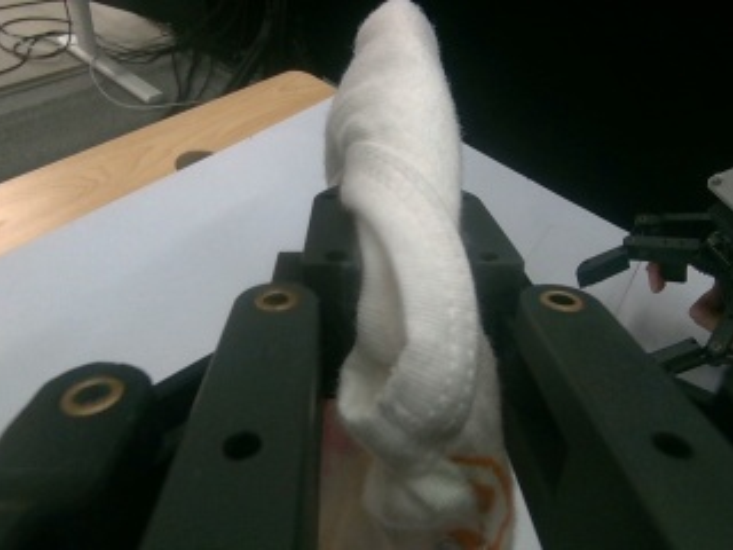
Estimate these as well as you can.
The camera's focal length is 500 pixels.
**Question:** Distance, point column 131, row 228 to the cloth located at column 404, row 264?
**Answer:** about 0.374 m

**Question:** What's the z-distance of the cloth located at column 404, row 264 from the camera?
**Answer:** about 0.082 m

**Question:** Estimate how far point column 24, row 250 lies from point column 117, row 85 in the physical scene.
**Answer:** about 1.631 m

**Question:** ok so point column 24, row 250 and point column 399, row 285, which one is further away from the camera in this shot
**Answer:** point column 24, row 250

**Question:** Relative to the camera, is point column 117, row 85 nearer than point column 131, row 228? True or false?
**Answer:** false

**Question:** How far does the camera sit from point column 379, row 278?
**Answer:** about 0.087 m

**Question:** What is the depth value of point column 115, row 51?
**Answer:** about 1.837 m

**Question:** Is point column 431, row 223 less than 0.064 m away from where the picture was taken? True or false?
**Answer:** false

